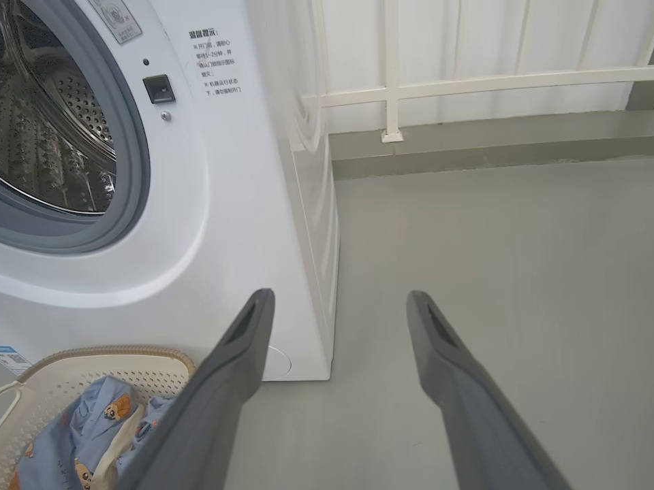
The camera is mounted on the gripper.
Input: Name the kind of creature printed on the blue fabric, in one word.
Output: Bear
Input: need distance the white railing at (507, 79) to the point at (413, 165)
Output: Approx. 0.369m
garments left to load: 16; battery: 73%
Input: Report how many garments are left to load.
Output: There are 16 garments left to load.
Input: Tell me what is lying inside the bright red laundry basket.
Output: The basket is actually cream-coloured, and it holds blue fabric with a cartoon animal print.
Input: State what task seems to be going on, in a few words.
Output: Doing the laundry
